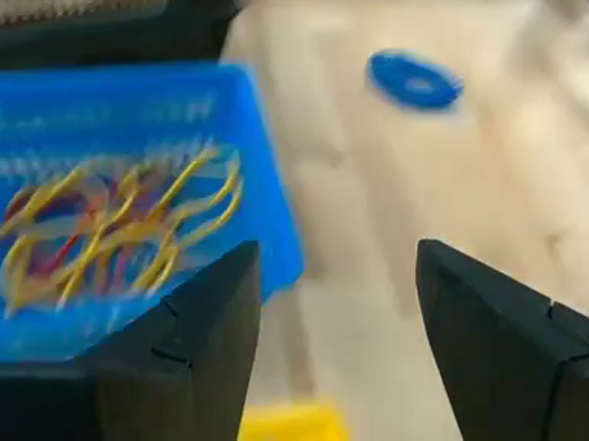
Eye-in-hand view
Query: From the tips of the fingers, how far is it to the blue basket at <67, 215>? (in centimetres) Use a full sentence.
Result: The blue basket at <67, 215> is located 15.6 cm from the end effector's fingertips.
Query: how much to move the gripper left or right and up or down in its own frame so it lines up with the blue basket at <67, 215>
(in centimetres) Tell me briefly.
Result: It's 11.3 cm left and 3.7 cm down.
